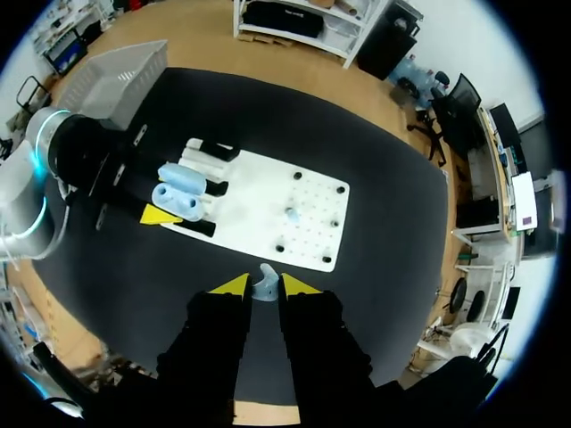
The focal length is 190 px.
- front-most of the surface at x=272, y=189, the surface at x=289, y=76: The surface at x=272, y=189
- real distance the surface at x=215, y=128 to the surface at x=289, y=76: 1321 mm
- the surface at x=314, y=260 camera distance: 294 mm
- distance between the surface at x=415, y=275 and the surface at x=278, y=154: 399 mm
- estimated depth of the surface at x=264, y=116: 326 mm
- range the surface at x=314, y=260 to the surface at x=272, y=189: 134 mm
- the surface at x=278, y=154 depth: 317 mm
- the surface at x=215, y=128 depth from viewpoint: 309 mm
